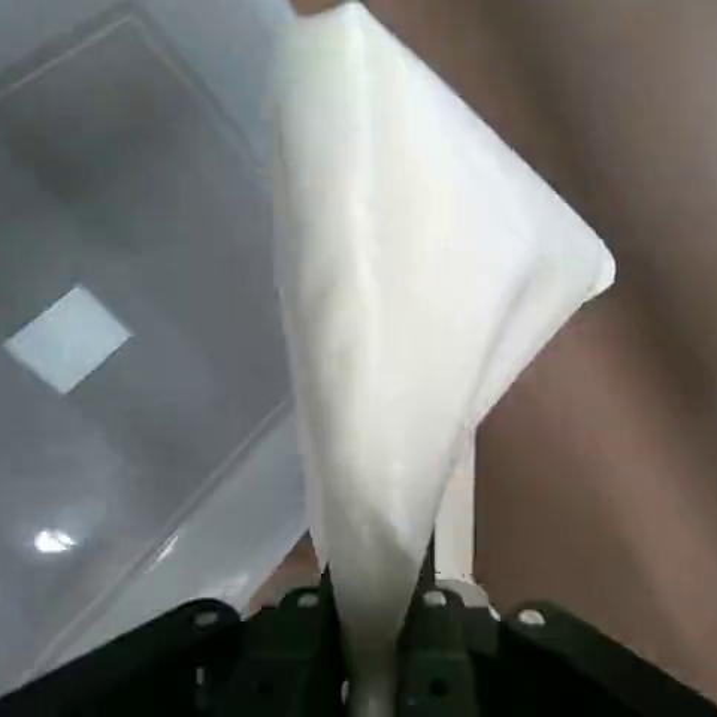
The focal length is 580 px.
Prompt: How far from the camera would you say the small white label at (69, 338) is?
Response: 0.295m

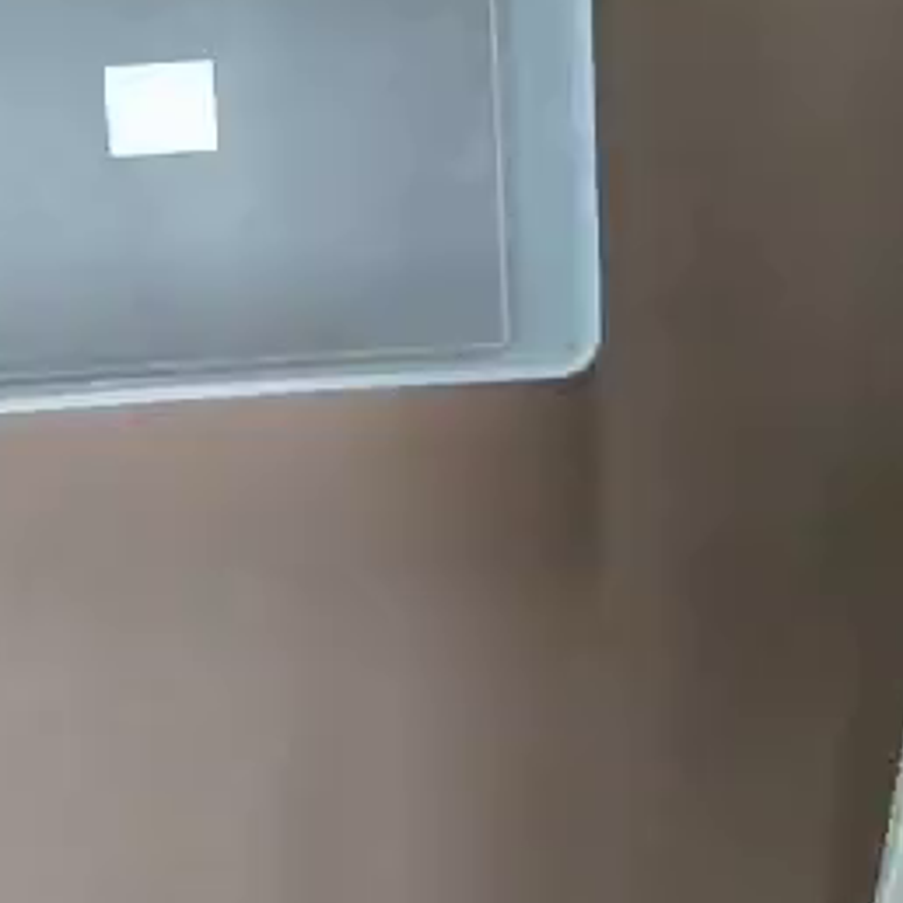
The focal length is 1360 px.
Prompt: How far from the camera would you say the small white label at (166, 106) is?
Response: 0.565m

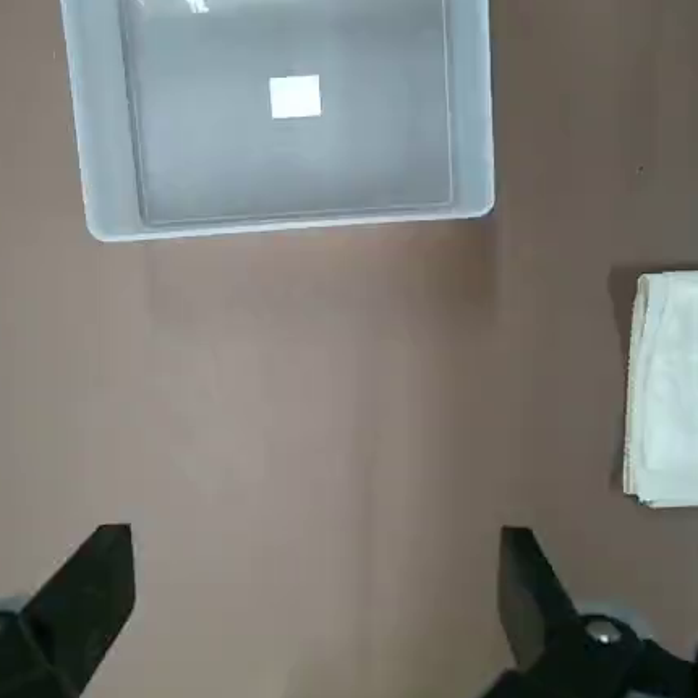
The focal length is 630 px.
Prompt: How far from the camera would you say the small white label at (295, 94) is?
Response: 0.578m

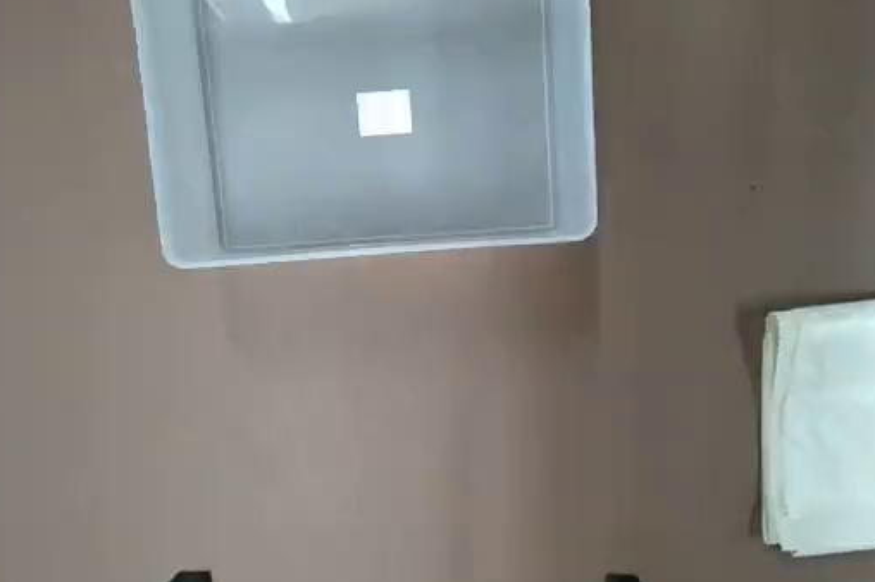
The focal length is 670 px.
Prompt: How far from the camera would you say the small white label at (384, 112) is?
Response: 0.576m

